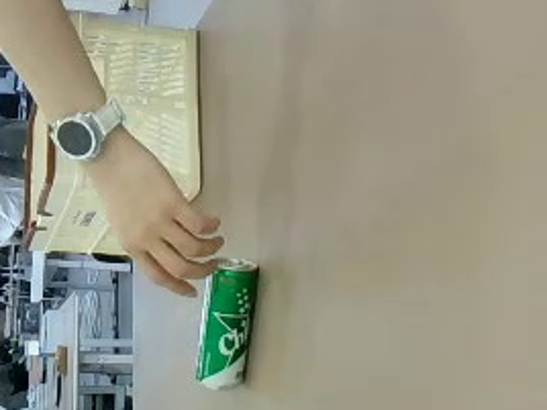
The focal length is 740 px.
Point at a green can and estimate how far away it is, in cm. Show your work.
Pixel: (233, 288)
Endpoints: (217, 389), (235, 260)
Apparent size = sqrt((235 - 217)^2 + (389 - 260)^2) = 130 px
True size: about 14.5 cm
Distance from the camera = focal length * true size / apparent size = 740 * 14.5 / 130 = 82.5 cm
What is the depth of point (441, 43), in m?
0.46
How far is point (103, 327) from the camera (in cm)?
424.2
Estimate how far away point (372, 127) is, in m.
0.55
